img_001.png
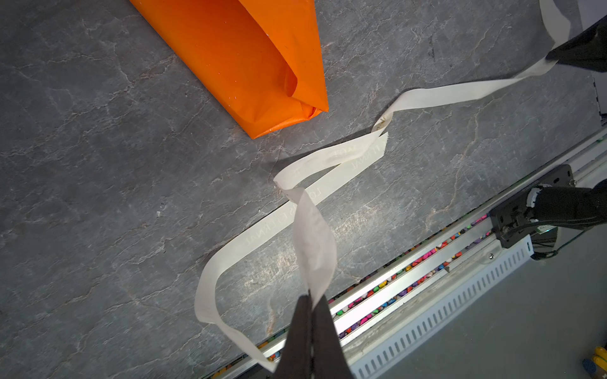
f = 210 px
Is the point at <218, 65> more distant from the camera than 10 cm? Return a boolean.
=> True
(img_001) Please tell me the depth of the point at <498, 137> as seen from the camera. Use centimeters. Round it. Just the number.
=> 36
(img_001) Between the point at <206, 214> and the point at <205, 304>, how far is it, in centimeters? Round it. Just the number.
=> 10
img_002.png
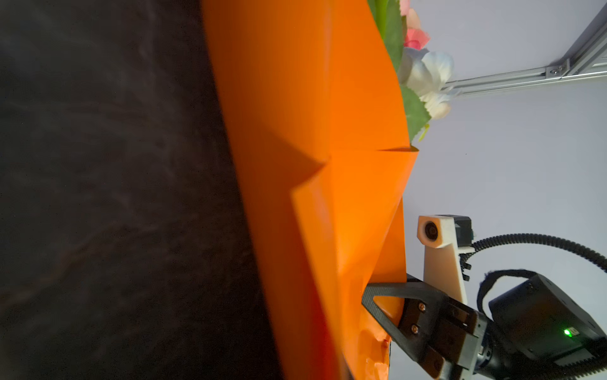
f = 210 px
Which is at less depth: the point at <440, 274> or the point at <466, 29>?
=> point at <440, 274>
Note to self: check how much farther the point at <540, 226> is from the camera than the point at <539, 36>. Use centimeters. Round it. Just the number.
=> 9
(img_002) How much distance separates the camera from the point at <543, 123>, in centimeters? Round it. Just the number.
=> 55
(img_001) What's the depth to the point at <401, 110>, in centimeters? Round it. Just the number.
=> 31
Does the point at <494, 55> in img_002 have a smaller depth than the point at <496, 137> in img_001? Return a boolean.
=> False
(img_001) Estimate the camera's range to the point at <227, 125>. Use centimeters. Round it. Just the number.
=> 26
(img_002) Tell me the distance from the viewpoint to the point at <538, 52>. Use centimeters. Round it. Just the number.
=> 49
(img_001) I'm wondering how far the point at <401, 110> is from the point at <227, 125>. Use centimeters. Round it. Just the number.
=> 24
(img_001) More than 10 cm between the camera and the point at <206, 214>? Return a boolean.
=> True
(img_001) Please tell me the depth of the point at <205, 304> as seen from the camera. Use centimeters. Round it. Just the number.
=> 26
